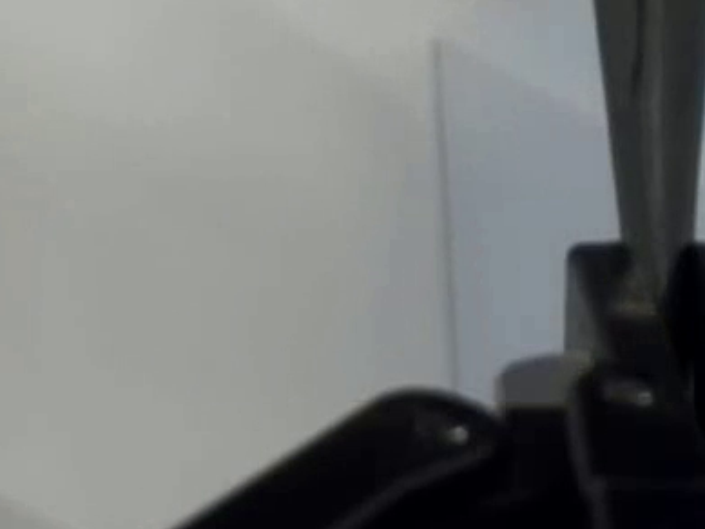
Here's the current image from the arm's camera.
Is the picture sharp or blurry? Blurry and rather dim
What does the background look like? Plain pale grey surfaces, possibly walls
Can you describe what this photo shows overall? Dark mechanical parts, likely belonging to the gripper, fill the bottom and right of the view, with a grey strip rising along the right side. Behind them is a plain, pale grey area with a thin vertical line running down it. No other object can be clearly made out.
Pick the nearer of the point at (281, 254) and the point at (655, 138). The point at (655, 138)
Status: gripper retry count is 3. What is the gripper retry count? 3
